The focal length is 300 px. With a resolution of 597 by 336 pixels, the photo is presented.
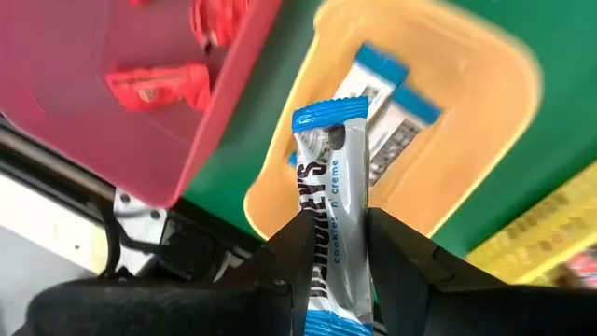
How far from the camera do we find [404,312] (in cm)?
7.1

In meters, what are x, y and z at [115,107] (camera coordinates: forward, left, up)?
(0.239, 0.148, 0.050)

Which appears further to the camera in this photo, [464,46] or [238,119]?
[238,119]

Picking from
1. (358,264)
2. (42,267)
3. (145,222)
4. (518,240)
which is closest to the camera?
(358,264)

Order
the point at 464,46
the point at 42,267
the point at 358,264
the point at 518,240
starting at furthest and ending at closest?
the point at 42,267
the point at 518,240
the point at 464,46
the point at 358,264

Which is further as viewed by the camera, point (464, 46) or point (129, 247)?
point (129, 247)

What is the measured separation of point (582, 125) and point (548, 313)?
20.5cm

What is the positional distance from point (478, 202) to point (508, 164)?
0.110 ft

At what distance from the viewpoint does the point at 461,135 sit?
0.605ft

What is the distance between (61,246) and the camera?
1.175 feet

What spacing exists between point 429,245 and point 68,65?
0.286 metres

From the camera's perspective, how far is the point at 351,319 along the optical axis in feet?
0.330

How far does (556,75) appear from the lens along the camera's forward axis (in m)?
0.169

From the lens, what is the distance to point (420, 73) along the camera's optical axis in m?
0.181

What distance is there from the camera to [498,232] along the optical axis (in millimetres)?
220

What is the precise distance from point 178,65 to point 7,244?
0.398 meters

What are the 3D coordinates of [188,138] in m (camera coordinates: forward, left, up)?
(0.244, 0.091, 0.026)

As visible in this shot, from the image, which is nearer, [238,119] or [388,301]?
[388,301]

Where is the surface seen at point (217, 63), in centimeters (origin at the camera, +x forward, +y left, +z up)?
(20.3, 5.6, 7.2)

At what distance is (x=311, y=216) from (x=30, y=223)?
1.330 feet

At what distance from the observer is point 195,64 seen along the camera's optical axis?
19.4cm

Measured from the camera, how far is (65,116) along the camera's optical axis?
23.0 centimetres

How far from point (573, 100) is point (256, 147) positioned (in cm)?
20.5
